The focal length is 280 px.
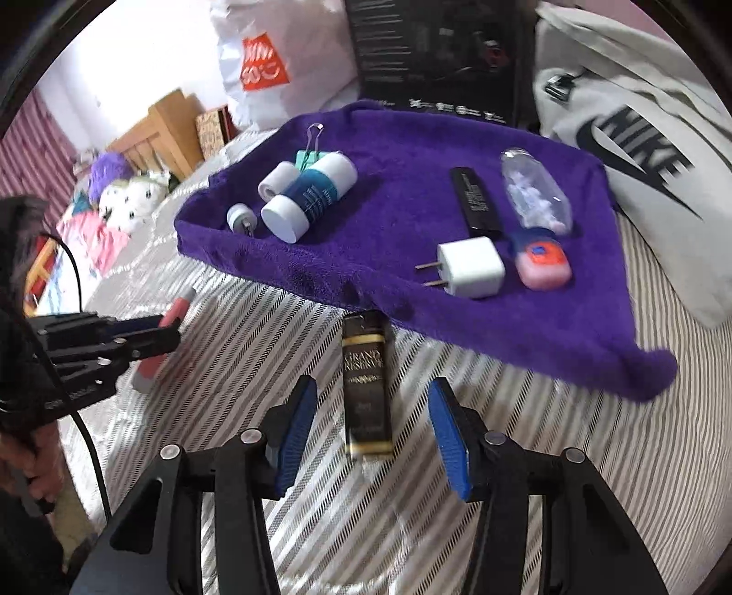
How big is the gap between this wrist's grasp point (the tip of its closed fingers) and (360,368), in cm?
1.4

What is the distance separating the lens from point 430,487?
112mm

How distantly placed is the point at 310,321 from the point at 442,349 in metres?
0.08

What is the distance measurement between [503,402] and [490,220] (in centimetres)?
11.6

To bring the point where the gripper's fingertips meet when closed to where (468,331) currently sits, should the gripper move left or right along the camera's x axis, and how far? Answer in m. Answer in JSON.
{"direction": "right", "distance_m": 0.043}

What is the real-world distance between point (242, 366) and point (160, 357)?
70mm

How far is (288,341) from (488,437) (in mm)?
126

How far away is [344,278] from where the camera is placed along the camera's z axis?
5.38 inches

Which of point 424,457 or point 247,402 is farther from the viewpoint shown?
point 247,402

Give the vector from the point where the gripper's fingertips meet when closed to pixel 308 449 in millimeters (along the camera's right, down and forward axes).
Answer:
(-34, 34, 1)

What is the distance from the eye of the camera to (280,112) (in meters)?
0.32

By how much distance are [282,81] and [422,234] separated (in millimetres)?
297

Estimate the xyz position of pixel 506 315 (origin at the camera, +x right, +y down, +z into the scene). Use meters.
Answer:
(0.058, 0.002, 0.111)

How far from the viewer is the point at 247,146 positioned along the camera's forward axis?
347 millimetres

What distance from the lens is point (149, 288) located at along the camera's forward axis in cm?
22.0

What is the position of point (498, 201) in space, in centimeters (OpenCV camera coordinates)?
(9.9, -8.6, 19.1)

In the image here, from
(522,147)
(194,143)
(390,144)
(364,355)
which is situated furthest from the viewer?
(194,143)

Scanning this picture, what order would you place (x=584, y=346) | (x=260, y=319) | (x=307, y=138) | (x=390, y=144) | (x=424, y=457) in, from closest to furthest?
(x=584, y=346) < (x=424, y=457) < (x=260, y=319) < (x=390, y=144) < (x=307, y=138)

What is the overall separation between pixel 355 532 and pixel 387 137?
32.3 centimetres

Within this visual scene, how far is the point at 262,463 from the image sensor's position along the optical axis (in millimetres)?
67

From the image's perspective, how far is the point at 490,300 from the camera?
0.15 meters

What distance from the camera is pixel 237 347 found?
0.17m

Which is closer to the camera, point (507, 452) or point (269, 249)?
point (507, 452)

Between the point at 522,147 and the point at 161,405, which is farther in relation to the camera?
the point at 522,147

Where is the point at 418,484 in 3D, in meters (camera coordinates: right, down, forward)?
(0.022, 0.082, 0.114)

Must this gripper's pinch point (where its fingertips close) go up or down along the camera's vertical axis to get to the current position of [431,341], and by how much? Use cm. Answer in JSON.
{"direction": "up", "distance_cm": 2.0}

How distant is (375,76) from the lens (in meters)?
0.28
